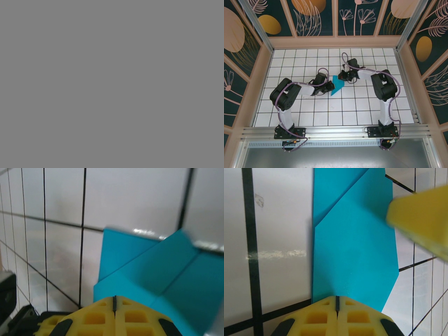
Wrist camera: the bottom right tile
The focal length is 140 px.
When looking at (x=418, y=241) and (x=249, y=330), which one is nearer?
(x=249, y=330)

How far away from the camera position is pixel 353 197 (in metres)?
0.104

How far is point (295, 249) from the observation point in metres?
0.077

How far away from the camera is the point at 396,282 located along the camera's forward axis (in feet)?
0.532

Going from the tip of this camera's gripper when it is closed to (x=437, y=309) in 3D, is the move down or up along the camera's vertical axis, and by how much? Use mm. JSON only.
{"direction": "down", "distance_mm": 91}

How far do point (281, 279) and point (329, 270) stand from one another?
0.031 m

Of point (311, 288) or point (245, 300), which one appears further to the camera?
point (311, 288)

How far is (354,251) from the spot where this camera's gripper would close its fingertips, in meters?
0.040

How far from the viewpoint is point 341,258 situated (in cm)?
9.9

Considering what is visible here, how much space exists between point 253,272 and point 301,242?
0.029 metres

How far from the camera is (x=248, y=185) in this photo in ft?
0.199

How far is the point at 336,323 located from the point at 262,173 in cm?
7.7

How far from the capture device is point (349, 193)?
10.2 centimetres

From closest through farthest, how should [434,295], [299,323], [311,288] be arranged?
1. [299,323]
2. [311,288]
3. [434,295]

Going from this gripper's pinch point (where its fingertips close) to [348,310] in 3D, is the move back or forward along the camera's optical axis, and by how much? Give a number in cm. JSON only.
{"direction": "back", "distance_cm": 2.2}

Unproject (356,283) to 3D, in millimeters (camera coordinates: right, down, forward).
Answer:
(17, 24, 111)

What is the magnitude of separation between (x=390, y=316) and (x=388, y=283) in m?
0.043

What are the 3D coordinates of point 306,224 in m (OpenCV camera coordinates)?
(-0.017, -0.017, 0.080)

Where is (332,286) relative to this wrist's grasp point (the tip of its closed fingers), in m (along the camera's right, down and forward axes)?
(-0.003, -0.011, 0.001)

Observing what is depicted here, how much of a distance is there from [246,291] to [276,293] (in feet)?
0.046

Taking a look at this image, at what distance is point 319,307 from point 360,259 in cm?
5.4

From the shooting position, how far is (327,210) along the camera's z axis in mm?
90

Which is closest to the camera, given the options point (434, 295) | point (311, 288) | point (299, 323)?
point (299, 323)

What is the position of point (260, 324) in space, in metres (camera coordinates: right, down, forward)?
(-0.036, 0.035, 0.066)

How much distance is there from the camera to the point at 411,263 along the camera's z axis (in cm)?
19.1

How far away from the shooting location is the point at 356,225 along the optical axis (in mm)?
108

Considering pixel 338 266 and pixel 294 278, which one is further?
pixel 338 266
